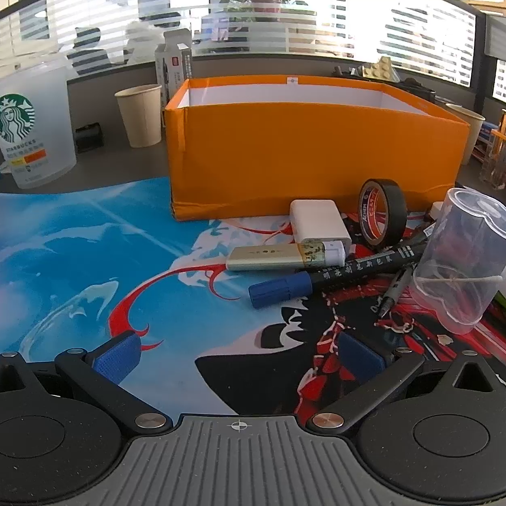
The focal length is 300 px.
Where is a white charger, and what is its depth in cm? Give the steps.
Location: (318, 226)
Edges: (290, 222), (345, 225)
Size in pixels = √((345 − 290)² + (225 − 222)²) = 55 px
True size ≈ 4.3 cm
Depth = focal length × true size / size in pixels = 300 × 4.3 / 55 = 23.5 cm
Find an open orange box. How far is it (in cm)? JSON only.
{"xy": [312, 149], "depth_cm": 23.0}
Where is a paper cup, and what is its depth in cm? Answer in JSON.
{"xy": [140, 114], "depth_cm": 40.3}
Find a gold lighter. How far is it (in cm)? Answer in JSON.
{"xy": [272, 258], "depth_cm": 20.5}
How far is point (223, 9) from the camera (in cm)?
40.2
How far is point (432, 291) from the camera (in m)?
0.177
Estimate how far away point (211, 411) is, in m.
0.141
